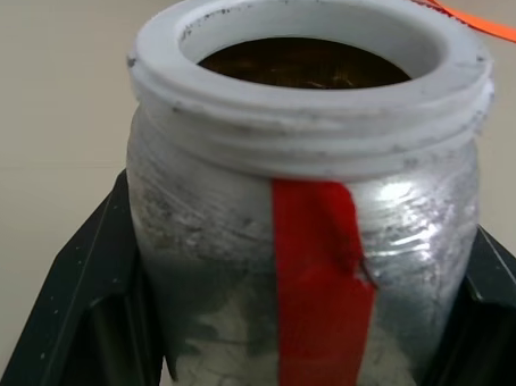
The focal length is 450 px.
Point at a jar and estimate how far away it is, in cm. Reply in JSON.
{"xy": [218, 141], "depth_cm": 5.2}
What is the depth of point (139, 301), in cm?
6.1
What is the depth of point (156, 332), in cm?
6.6
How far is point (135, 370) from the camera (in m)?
0.063
